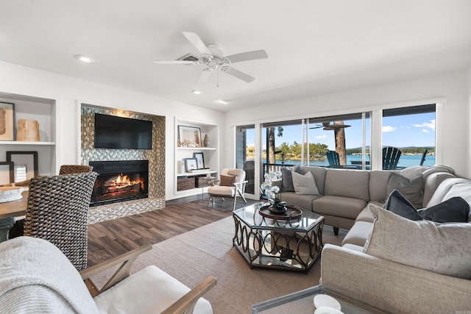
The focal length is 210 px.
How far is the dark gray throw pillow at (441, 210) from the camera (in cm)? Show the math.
Edges: (418, 211), (469, 210)
True size ≈ 31.6 cm
Size in pixels = √((469 - 418)² + (211 - 210)²) = 51 px
Distance from the camera = focal length · true size / size in pixels = 210 · 31.6 / 51 = 130.1 cm
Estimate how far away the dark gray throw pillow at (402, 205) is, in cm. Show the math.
Edges: (386, 200), (423, 218)
True size ≈ 27.9 cm
Size in pixels = √((423 - 386)² + (218 - 200)²) = 41 px
Distance from the camera = focal length · true size / size in pixels = 210 · 27.9 / 41 = 142.9 cm
